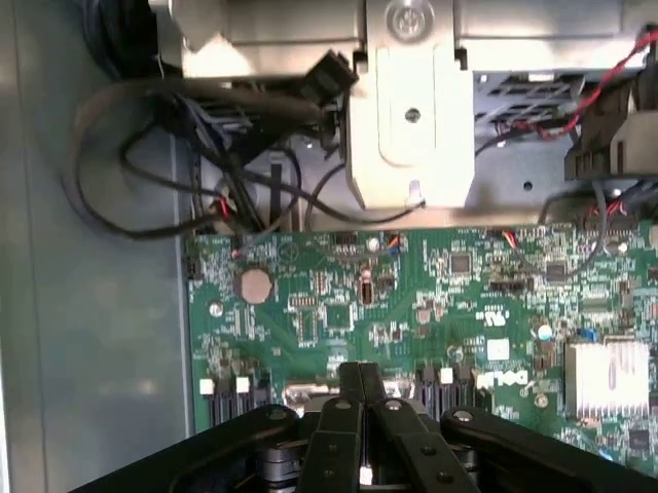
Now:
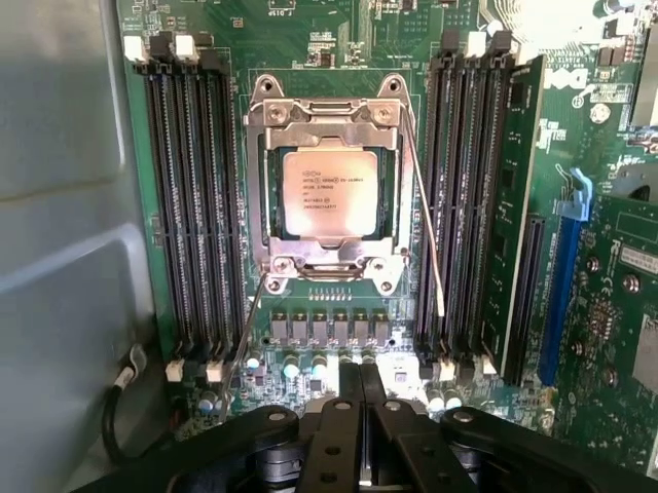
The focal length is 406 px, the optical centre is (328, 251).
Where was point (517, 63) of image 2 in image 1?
[476, 384]
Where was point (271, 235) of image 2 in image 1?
out of view
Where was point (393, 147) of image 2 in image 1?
hidden
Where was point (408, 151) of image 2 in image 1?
hidden
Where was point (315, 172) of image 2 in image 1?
hidden
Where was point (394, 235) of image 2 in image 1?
out of view
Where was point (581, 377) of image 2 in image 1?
out of view
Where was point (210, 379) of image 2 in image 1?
out of view
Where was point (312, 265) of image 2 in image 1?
out of view
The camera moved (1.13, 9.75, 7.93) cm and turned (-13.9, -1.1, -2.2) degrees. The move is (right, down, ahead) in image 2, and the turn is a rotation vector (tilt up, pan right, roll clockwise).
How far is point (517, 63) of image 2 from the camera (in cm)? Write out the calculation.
Same point in image 1: (476, 384)
Lens distortion: small
Corrected for the turn = (476, 384) rotated by (13.9, 1.1, 2.2) degrees = (474, 287)
Disparity in y = 287 - 63 = 224 px
Pixels from centre = 287 - 251 = 36 px
Depth = (focal length * move down - pixels from centre * move ahead) / disparity = (406 * 9.75 - 36 * 7.93) / 224 = (3958.5 - 285.48) / 224 = 3673.02 / 224 = 16.4 cm
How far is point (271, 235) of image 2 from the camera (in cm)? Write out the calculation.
Same point in image 1: out of view, so can't triangulate
Estimated depth ≈ 19.2 cm
